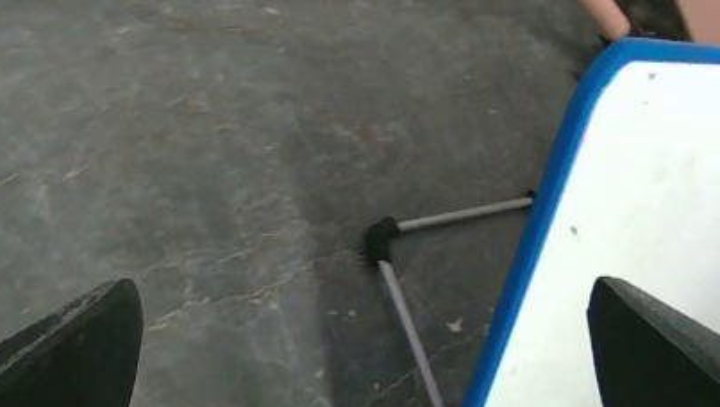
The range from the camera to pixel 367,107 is 399 mm.
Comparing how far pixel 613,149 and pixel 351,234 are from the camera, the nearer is pixel 613,149.
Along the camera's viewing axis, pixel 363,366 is 331 mm out.
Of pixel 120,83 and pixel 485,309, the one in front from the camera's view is pixel 120,83.
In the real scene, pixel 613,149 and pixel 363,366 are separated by 157 mm, point to point.
